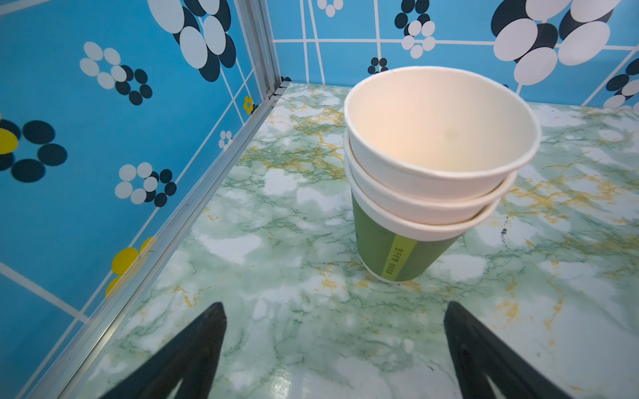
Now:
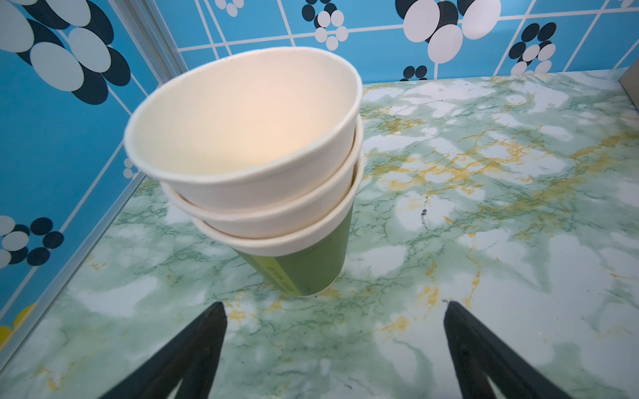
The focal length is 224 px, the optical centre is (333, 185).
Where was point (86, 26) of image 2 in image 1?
[215, 14]
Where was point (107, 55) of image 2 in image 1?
[224, 40]
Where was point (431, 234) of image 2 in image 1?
[511, 254]
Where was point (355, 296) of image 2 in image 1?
[435, 293]
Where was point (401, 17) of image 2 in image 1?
[494, 34]
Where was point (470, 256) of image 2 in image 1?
[552, 282]
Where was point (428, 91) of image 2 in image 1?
hidden
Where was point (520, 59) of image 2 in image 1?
[619, 92]
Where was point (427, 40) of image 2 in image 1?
[517, 60]
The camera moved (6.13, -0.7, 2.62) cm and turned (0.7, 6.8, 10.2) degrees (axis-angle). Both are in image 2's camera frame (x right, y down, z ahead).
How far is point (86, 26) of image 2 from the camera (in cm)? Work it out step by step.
Same point in image 1: (215, 14)
Lens distortion: small, but non-square pixels can throw off triangulation
Estimated depth ≈ 28.2 cm
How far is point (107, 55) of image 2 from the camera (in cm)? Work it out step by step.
Same point in image 1: (224, 40)
Lens distortion: small, but non-square pixels can throw off triangulation
Estimated depth ≈ 30.7 cm
